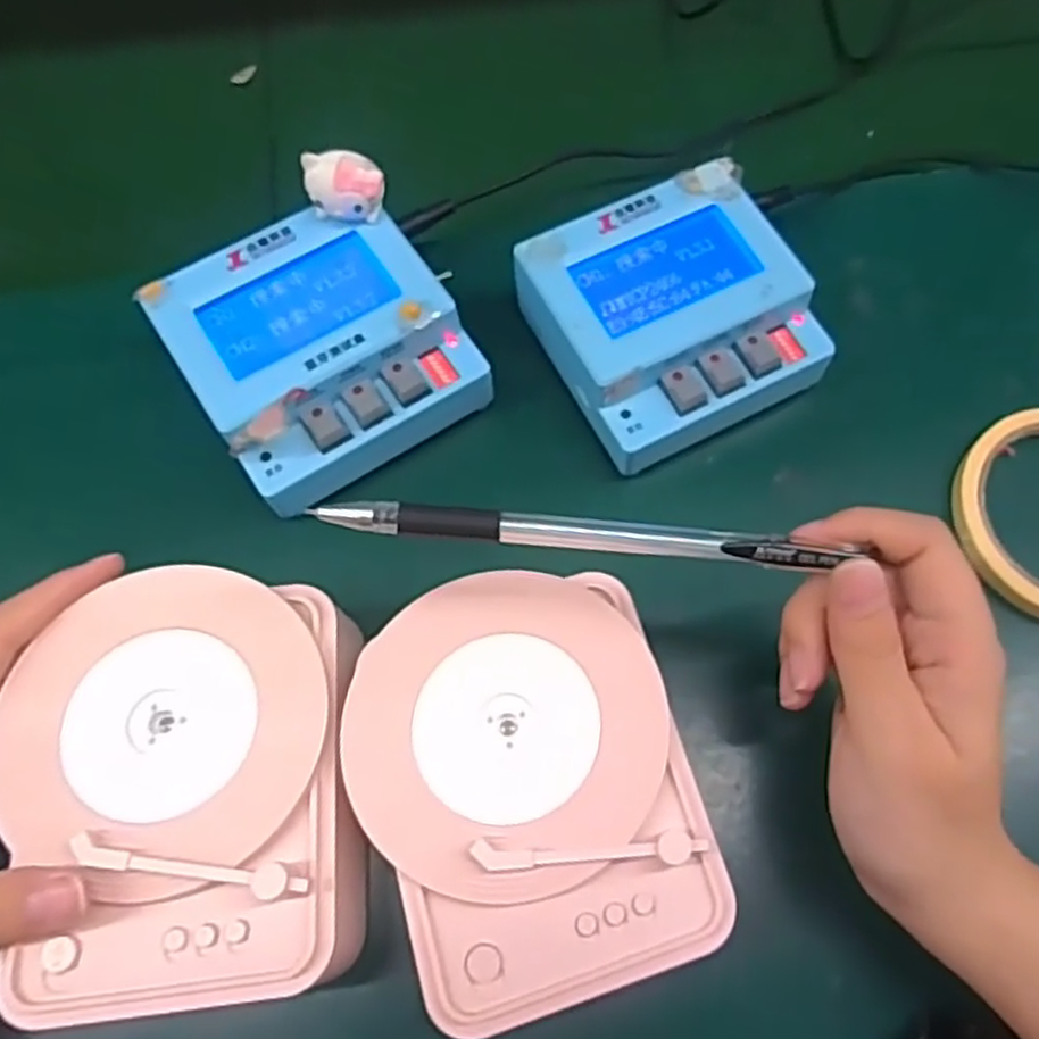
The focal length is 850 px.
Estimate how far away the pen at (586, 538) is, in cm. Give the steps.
Opposite edges: (309, 510), (852, 559)
True size across the line of sight ≈ 15.5 cm
Size in the image = √((852 − 309)² + (559 − 510)²) = 545 px
Depth = focal length × true size / size in the image = 850 × 15.5 / 545 = 24.2 cm
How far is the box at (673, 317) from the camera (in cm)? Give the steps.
Opposite edges: (555, 369), (793, 251)
True size across the line of sight ≈ 11.2 cm
Size in the image = √((793 − 555)² + (369 − 251)²) = 266 px
Depth = focal length × true size / size in the image = 850 × 11.2 / 266 = 35.8 cm
